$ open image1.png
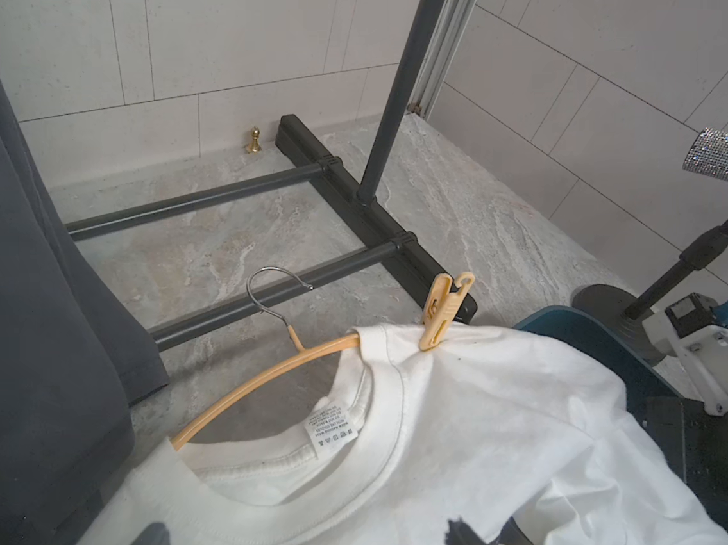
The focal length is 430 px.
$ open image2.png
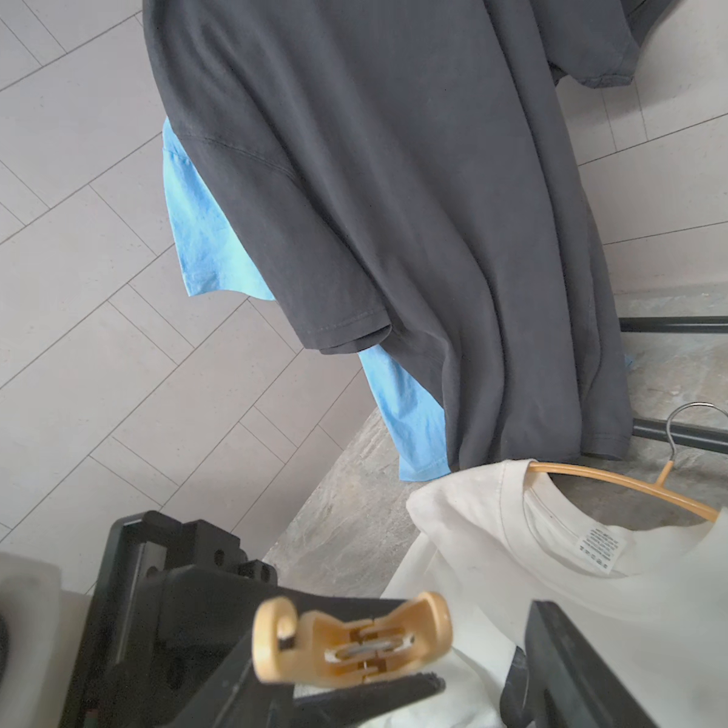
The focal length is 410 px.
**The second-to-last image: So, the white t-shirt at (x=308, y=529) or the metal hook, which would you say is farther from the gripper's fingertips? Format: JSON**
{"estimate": "metal hook"}

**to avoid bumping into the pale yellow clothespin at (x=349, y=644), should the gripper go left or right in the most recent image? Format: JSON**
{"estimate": "right"}

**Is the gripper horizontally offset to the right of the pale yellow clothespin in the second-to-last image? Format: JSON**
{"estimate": false}

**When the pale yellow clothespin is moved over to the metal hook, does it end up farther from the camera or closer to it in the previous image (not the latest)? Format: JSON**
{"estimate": "farther"}

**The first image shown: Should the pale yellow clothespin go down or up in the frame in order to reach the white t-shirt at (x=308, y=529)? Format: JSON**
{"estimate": "down"}

